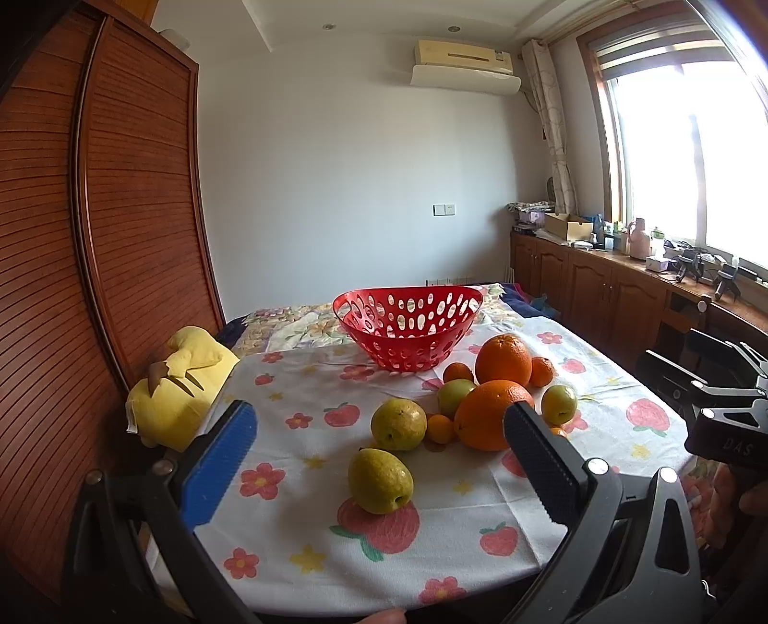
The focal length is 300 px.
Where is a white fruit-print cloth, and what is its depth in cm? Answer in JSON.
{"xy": [289, 538], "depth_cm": 20.5}
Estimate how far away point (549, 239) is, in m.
1.720
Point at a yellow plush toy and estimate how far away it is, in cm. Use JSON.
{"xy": [169, 403], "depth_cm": 48.2}
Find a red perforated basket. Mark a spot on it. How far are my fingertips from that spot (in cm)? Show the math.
Where the fingertips would meet: at (381, 395), depth ~ 13.1 cm
Red perforated basket: at (406, 328), depth ~ 57.8 cm
Forward = object depth - fingertip depth = 57.8 - 13.1 = 44.7 cm
Right of the fingertips ~ 4.9 cm
Down from the fingertips ~ -1.6 cm
Straight-line distance = sqrt(forward**2 + right**2 + down**2) = sqrt(44.7**2 + 4.9**2 + (-1.6)**2) = 45.0 cm
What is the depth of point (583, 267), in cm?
142.8
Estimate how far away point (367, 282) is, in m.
2.296
